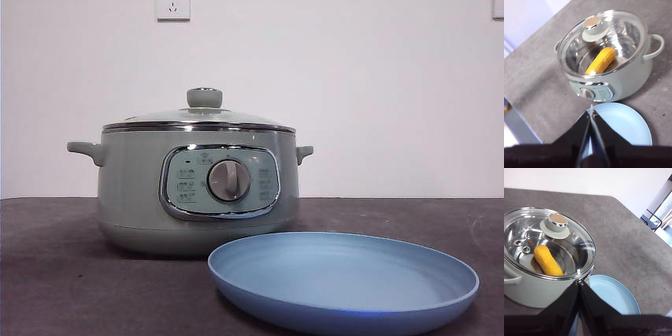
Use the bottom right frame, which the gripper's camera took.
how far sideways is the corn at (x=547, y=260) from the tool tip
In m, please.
0.080 metres to the left.
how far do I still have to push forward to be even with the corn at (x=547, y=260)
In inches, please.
About 10.2 inches.
